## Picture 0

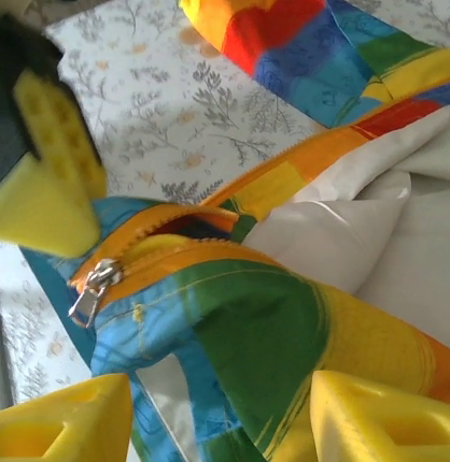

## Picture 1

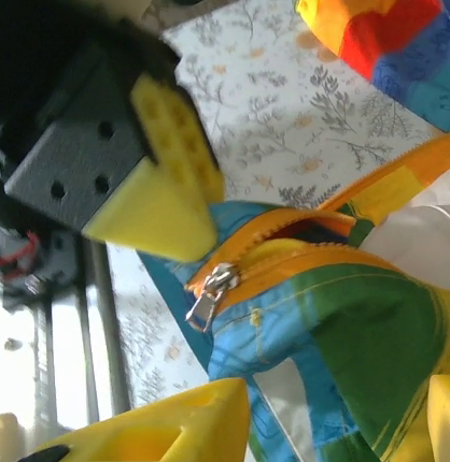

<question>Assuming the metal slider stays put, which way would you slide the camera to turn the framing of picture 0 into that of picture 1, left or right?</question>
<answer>left</answer>
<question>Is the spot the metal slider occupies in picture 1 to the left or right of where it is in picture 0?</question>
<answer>right</answer>
